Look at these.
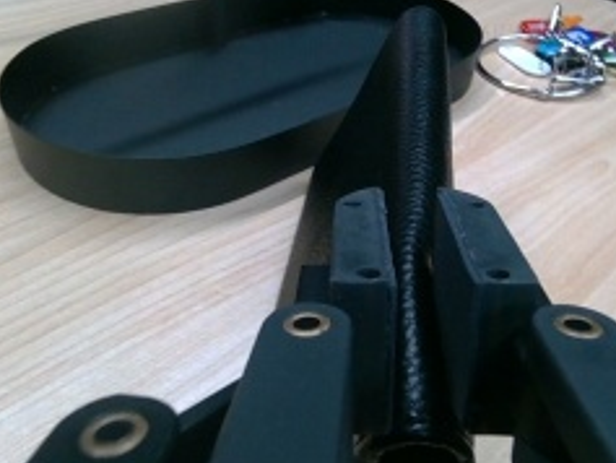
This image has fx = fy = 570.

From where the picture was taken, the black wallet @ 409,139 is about 6 inches away.
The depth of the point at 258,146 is 10 inches.
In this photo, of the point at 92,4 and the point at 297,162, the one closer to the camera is the point at 297,162.
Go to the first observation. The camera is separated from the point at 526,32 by 17 inches.
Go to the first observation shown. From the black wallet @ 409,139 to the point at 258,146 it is 4 inches.
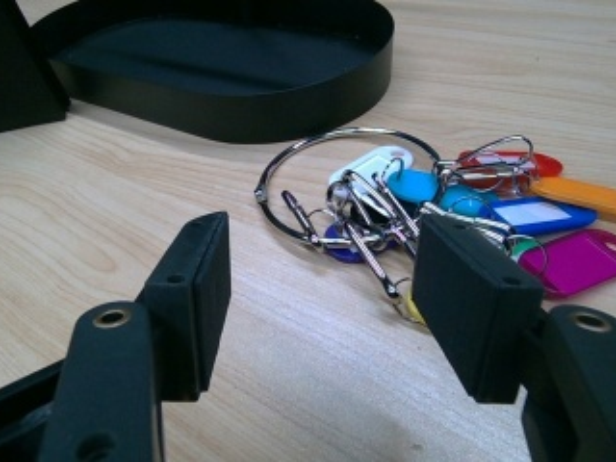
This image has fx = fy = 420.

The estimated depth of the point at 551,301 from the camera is 6 inches.
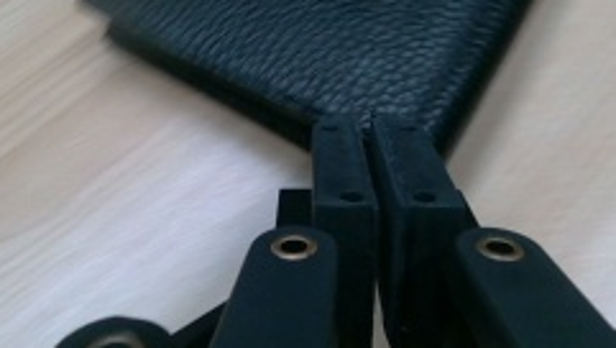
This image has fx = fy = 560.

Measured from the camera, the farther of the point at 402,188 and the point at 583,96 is the point at 583,96.
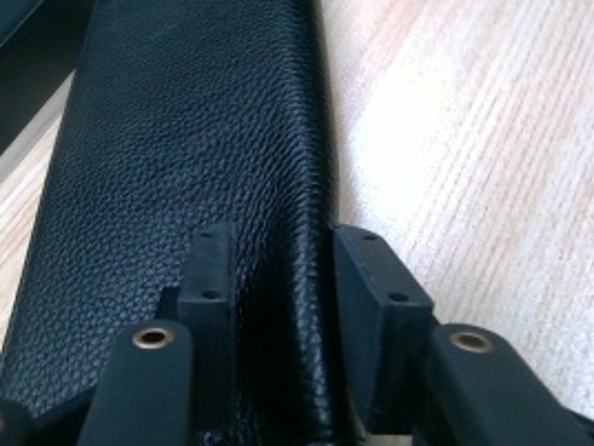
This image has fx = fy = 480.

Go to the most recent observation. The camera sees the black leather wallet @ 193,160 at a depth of 5 inches.
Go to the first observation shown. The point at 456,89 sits 13 inches from the camera.
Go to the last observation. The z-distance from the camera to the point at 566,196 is 5 inches.
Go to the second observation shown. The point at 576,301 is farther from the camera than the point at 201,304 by 3 inches.
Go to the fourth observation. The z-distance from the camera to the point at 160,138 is 6 inches.
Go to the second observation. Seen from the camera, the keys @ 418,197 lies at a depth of 7 inches.
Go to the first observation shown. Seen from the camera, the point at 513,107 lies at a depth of 14 inches.
